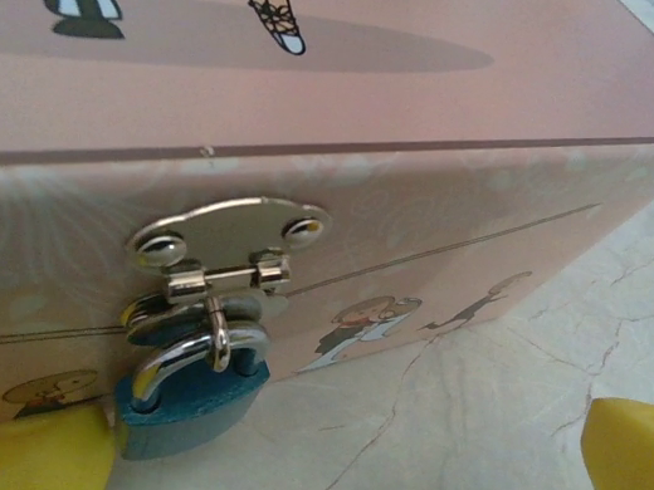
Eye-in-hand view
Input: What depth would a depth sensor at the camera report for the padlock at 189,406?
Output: ~3.2 inches
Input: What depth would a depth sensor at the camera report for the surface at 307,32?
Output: ~2.7 inches
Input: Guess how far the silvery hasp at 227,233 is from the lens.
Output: ~2.3 inches
